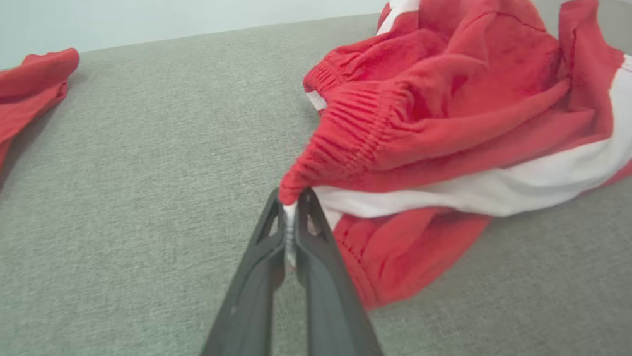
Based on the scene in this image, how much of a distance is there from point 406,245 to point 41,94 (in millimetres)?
305

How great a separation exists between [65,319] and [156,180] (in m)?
0.087

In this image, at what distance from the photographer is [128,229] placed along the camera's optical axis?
0.527 feet

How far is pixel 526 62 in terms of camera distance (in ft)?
0.735

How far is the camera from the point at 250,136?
214 millimetres

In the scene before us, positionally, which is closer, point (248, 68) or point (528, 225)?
point (528, 225)

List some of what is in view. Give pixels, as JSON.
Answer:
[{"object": "garment", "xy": [451, 111]}]

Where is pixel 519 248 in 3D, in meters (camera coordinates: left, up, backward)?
(-0.108, -0.038, -0.171)

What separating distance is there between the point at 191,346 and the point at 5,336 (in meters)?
0.090

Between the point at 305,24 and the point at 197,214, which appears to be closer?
the point at 197,214

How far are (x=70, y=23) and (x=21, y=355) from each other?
1.810 ft

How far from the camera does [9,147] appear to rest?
0.203m

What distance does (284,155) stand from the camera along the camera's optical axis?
20.2cm

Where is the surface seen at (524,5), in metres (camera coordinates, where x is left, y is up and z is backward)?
(-0.145, 0.120, -0.226)

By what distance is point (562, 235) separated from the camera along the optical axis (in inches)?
7.03

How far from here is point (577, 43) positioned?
0.735ft

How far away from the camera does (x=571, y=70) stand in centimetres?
22.2

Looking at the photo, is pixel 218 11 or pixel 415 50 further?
pixel 218 11
